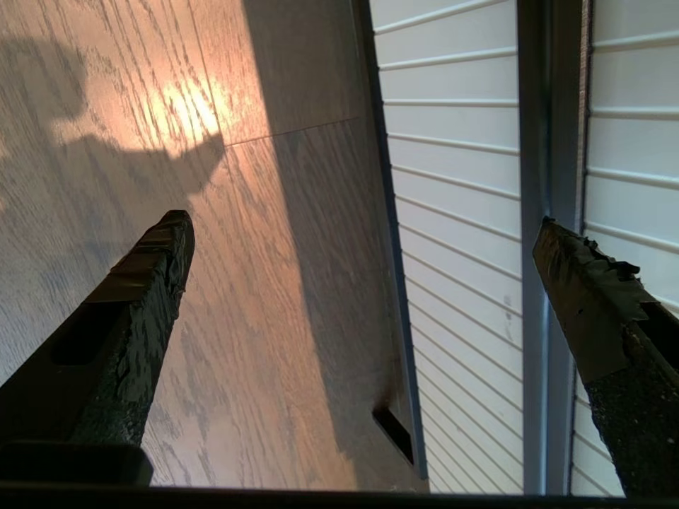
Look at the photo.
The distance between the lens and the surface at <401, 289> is 0.366 m.
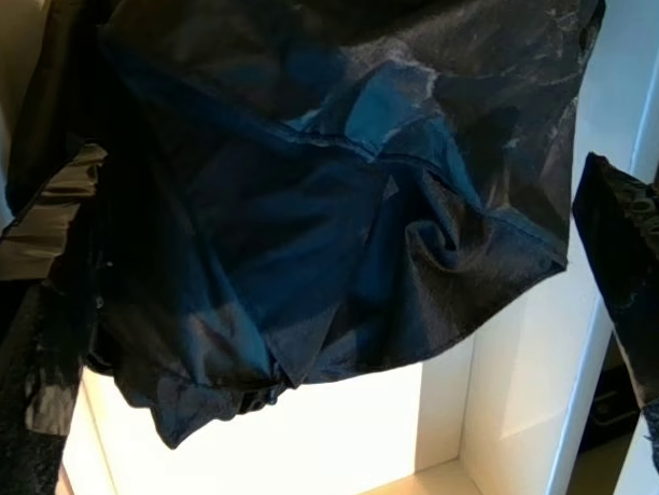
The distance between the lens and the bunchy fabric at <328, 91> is 0.112 m.
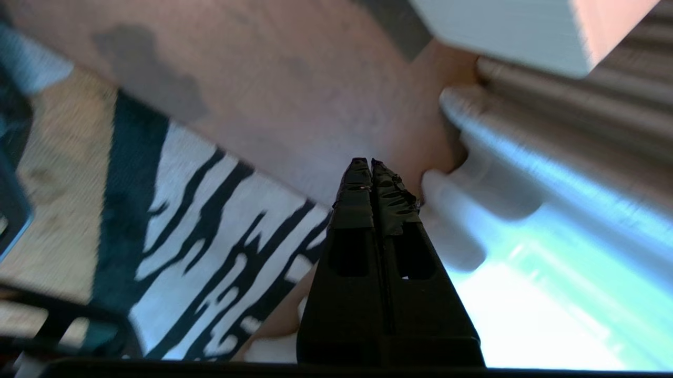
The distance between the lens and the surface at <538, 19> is 0.370 m.
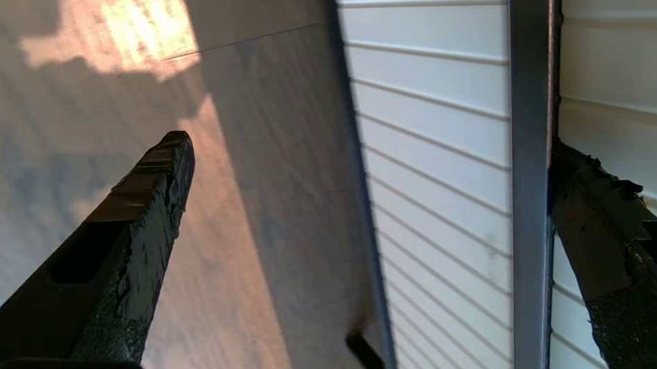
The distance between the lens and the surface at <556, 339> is 0.171 m.
